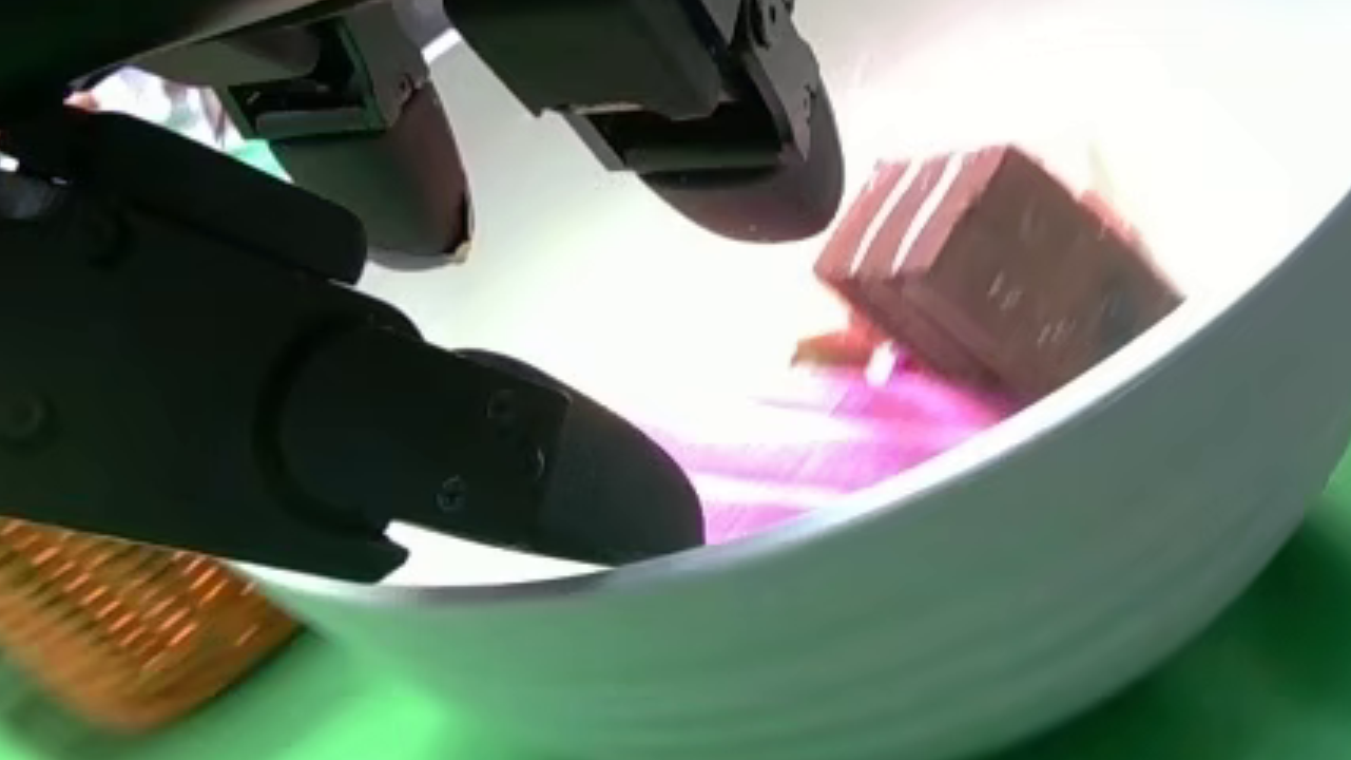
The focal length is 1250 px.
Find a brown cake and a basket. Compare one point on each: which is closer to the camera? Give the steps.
Brown cake: at (991, 261), depth ≈ 20.3 cm
Basket: at (23, 571), depth ≈ 25.5 cm
Compare the depths: 20.3 < 25.5
Closer to the camera: brown cake
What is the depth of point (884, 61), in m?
0.28
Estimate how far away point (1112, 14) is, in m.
0.24
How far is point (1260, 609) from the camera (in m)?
0.19
